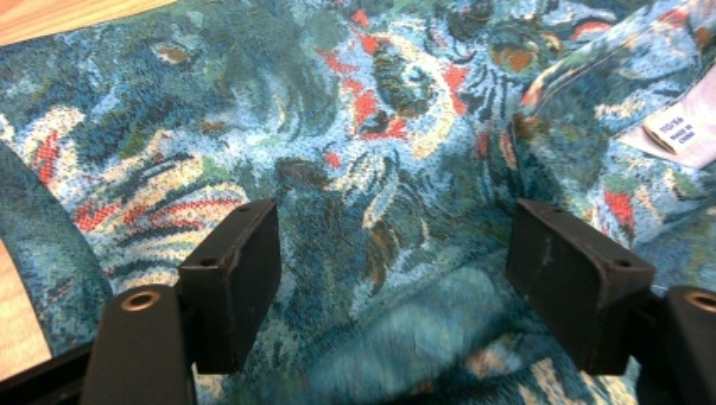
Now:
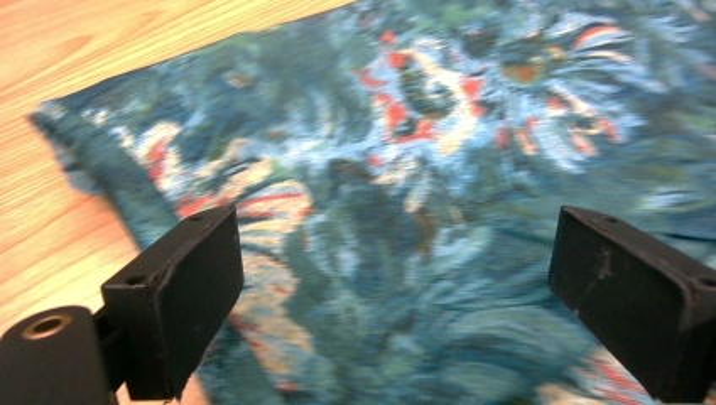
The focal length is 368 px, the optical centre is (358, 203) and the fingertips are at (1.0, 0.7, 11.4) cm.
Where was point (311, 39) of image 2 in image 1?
[269, 11]
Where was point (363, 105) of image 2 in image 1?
[327, 92]
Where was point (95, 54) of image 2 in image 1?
out of view
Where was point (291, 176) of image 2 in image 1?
[228, 178]
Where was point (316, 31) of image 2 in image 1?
[276, 2]
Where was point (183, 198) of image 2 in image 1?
[83, 207]
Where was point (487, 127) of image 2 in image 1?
[469, 129]
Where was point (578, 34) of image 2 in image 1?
[576, 25]
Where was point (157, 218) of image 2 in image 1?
[43, 234]
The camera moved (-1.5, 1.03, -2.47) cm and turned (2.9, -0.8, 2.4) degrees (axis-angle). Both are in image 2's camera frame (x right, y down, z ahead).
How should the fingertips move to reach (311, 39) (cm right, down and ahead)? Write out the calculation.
Match in image 1: (269, 11)
Lens distortion: small
Without the rotation = (269, 11) rotated by (-2.9, 0.8, -2.4) degrees = (269, 38)
Shift in x = 269 − 311 = -42 px
Pixels from centre = 269 − 358 = -89 px
Depth = (focal length × move right − pixels from centre × move ahead) / shift = (368 × (-1.5) − (-89) × (-2.47)) / (-42) = (-552 − 219.83) / (-42) = -771.83 / (-42) = 18.4 cm
Right of the camera = (x − centre x) × depth / focal length = (311 − 358) × 18.4 / 368 = -2.4 cm
Down from the camera = (y − centre y) × depth / focal length = (39 − 203) × 18.4 / 368 = -8.2 cm
From the fingertips = (right, down, depth) − fingertips = (-2.4, -8.2, 18.4) − (1.0, 0.7, 11.4) = (-3.4, -8.9, 7.0) cm
Between the fingers? no
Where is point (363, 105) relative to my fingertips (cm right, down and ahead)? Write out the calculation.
Match in image 1: (327, 92)
Lens distortion: small
Without the rotation = (327, 92) rotated by (-2.9, 0.8, -2.4) degrees = (328, 113)
Shift in x = 328 − 363 = -35 px
Pixels from centre = 328 − 358 = -30 px
Depth = (focal length × move right − pixels from centre × move ahead) / shift = (368 × (-1.5) − (-30) × (-2.47)) / (-35) = (-552 − 74.1) / (-35) = -626.1 / (-35) = 17.9 cm
Right of the camera = (x − centre x) × depth / focal length = (363 − 358) × 17.9 / 368 = 0.2 cm
Down from the camera = (y − centre y) × depth / focal length = (105 − 203) × 17.9 / 368 = -4.8 cm
From the fingertips = (right, down, depth) − fingertips = (0.2, -4.8, 17.9) − (1.0, 0.7, 11.4) = (-0.8, -5.5, 6.5) cm
Between the fingers? no
